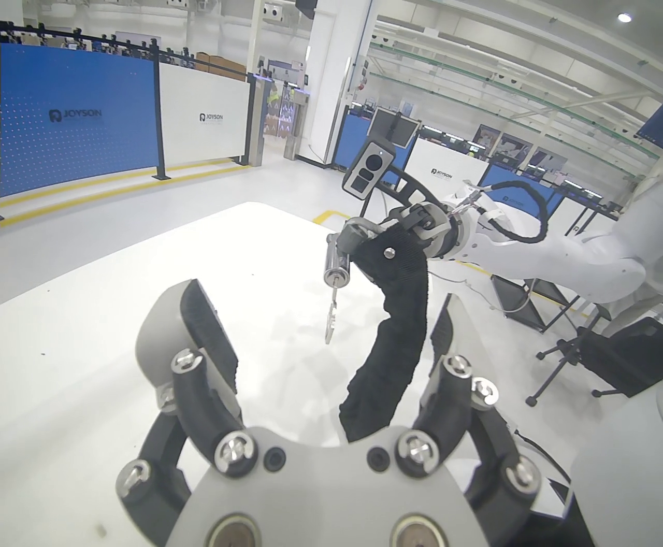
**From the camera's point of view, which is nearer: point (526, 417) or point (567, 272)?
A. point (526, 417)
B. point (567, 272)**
B

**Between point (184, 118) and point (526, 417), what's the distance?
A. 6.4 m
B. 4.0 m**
B

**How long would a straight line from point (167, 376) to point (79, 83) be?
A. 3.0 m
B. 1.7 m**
A

